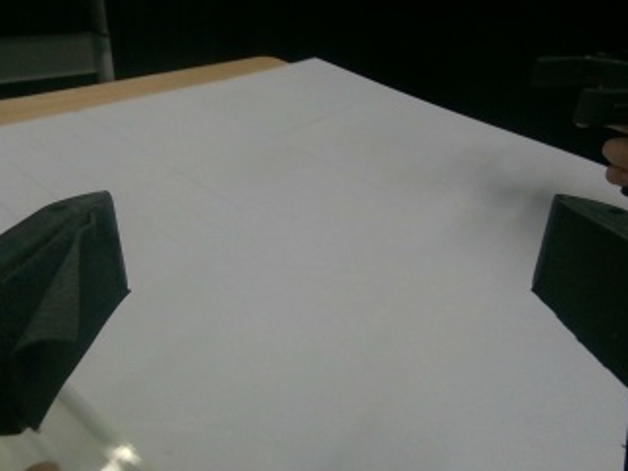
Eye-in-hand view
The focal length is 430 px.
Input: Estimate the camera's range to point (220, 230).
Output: 302 mm
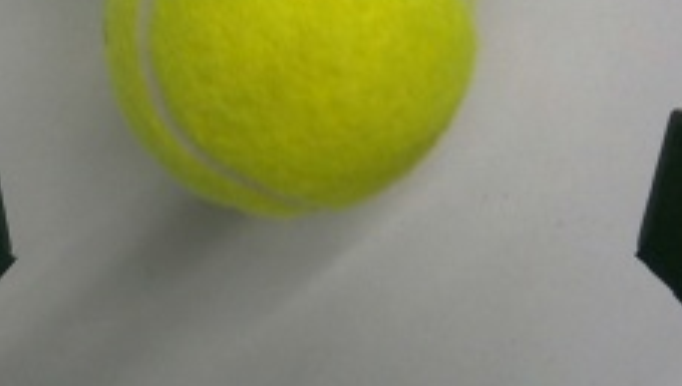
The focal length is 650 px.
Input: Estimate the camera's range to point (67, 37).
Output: 139 mm
